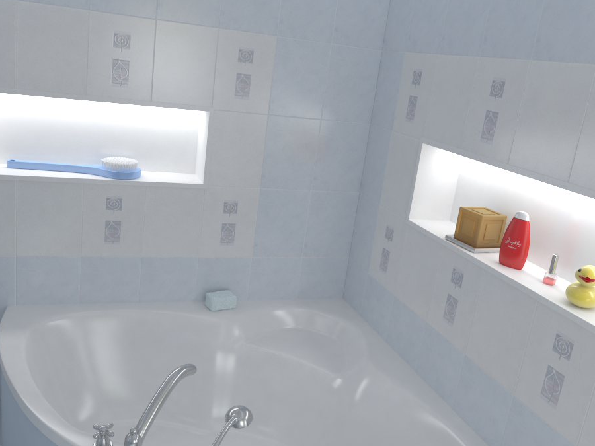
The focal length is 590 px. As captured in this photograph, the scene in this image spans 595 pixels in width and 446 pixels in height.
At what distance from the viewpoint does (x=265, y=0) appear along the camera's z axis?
2.42m

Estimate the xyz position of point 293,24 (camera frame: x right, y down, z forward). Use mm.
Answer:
(-19, -845, 2487)

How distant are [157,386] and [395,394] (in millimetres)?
1022

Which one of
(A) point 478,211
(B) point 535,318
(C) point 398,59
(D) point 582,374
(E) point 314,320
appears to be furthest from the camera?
(E) point 314,320

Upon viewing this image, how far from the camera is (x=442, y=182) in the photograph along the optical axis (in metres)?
2.41

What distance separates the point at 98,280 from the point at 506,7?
6.28 feet

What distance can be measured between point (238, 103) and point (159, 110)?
372 millimetres

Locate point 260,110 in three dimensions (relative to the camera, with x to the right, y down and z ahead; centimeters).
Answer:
(-16, -49, 255)

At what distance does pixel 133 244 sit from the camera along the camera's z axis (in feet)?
8.32

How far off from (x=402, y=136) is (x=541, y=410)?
121 centimetres

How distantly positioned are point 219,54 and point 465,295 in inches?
53.7

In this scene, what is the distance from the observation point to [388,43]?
261 centimetres

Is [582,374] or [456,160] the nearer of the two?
[582,374]

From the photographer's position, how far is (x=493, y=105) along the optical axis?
195cm

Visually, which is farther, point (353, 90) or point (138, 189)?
point (353, 90)

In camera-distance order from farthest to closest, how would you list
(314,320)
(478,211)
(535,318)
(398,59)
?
(314,320) > (398,59) > (478,211) > (535,318)

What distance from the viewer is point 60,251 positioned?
8.00 feet

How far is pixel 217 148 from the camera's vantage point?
2536 mm

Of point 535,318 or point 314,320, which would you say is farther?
point 314,320

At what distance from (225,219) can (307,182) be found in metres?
0.42

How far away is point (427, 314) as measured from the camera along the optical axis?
2280 millimetres

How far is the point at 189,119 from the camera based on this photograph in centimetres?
265

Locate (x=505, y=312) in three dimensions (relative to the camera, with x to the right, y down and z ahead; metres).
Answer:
(0.66, 0.28, 1.88)
